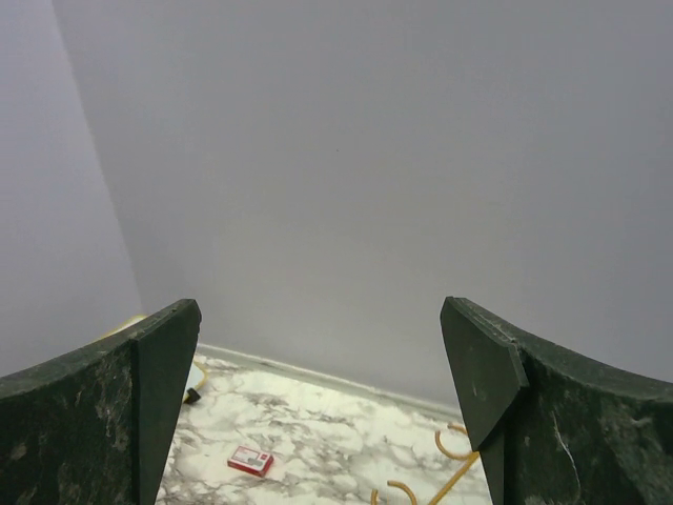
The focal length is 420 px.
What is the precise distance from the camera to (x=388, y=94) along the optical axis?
0.624 m

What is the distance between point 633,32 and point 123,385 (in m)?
0.637

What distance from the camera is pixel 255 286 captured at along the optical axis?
0.899m

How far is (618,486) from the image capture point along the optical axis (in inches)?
2.48

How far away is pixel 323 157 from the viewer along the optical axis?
70.9 centimetres

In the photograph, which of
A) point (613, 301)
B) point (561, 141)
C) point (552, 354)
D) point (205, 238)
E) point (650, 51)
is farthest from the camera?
point (205, 238)

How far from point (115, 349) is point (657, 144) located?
2.158 feet

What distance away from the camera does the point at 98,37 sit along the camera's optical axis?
2.533ft

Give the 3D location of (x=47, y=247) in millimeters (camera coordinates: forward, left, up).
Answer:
(824, 585, 13)

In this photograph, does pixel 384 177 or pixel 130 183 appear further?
pixel 130 183

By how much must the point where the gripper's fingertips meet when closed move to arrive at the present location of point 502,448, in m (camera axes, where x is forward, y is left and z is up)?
(-0.051, -0.046, -0.028)

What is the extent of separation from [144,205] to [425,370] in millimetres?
700

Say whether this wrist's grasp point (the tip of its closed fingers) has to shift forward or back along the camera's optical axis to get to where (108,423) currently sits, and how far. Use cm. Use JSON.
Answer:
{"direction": "back", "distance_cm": 6.0}

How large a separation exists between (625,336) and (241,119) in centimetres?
73.3

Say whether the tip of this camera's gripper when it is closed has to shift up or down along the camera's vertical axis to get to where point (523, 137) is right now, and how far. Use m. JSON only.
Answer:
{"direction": "up", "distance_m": 0.184}

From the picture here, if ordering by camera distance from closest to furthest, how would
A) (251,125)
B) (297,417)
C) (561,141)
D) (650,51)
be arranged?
1. (650,51)
2. (561,141)
3. (251,125)
4. (297,417)

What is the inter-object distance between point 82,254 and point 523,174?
887 mm

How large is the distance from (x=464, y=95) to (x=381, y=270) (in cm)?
32.8

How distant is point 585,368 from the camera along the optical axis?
8.2 cm

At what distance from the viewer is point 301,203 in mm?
765

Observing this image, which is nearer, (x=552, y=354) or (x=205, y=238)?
(x=552, y=354)

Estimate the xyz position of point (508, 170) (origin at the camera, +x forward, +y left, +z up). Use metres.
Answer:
(0.610, -0.251, 0.123)

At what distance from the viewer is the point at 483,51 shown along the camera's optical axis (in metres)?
0.555

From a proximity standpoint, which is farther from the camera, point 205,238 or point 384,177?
point 205,238

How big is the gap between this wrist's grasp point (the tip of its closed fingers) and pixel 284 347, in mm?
829

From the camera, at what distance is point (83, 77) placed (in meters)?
0.827

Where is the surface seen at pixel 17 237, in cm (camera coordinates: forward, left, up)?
(77.0, 60.4, 3.2)
